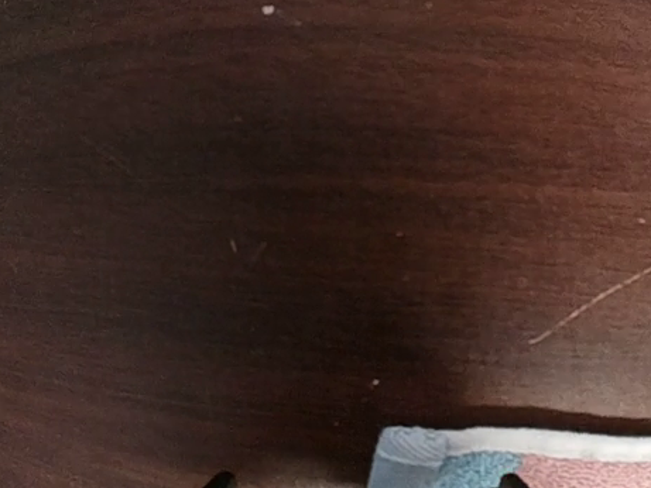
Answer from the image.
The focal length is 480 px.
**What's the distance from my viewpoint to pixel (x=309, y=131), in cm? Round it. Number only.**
10

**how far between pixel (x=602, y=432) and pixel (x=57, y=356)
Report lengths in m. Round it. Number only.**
0.15

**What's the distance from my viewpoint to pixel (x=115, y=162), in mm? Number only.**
110

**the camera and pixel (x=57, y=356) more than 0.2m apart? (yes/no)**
No

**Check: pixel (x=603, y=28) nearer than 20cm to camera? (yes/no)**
Yes

